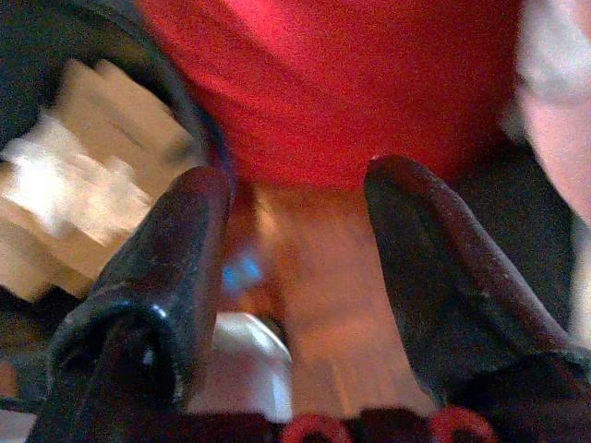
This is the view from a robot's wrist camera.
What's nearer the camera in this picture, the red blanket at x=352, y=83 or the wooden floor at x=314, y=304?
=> red blanket
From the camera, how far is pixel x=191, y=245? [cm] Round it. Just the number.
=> 6
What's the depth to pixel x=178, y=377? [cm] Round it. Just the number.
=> 6
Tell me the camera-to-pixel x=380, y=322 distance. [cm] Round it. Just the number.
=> 56
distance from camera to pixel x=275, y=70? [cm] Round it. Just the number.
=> 29
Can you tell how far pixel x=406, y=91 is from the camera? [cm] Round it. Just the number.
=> 31
